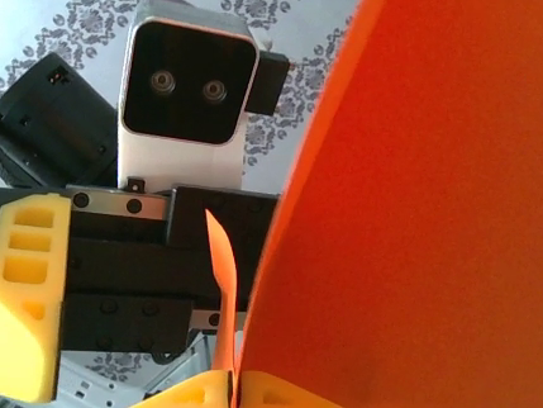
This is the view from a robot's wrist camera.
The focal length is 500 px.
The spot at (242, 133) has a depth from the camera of nineteen centimetres.
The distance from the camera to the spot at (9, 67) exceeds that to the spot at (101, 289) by forty-five centimetres.
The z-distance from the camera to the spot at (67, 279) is eighteen centimetres.
